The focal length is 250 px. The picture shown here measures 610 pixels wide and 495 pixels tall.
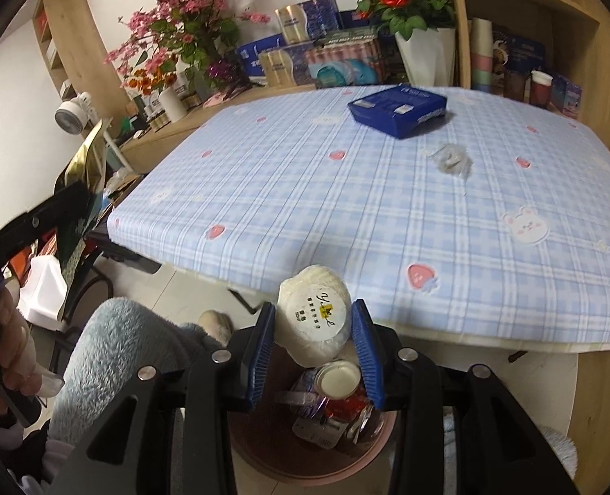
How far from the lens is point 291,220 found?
0.300 meters

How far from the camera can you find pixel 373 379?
0.073 m

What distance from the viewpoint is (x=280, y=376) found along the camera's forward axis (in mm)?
476

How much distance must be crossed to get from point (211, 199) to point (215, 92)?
3.429 ft

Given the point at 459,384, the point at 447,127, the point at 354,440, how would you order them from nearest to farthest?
the point at 459,384 → the point at 447,127 → the point at 354,440

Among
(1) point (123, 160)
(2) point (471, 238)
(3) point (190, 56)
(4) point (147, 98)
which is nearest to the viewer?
(2) point (471, 238)

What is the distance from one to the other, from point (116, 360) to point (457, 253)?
447mm

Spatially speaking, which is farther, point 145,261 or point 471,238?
point 145,261

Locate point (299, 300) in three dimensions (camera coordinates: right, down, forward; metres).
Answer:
(-0.003, 0.026, 0.121)

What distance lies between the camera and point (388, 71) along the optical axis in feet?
2.015

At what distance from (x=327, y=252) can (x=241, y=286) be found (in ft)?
0.354

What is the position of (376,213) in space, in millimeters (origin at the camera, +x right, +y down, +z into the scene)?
(79, -38, 271)

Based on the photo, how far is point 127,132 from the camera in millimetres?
1379

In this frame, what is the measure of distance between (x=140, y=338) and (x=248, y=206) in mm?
276

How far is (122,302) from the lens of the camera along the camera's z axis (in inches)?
14.44

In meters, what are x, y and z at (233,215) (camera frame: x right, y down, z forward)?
(-0.098, -0.045, 0.338)

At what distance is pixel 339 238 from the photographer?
0.262 m

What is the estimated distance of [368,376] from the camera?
0.079m

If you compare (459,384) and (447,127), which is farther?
(447,127)

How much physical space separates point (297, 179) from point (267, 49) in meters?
0.865

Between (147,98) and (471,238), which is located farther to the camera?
(147,98)

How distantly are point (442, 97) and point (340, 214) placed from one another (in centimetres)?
31.0

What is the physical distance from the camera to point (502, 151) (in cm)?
28.1
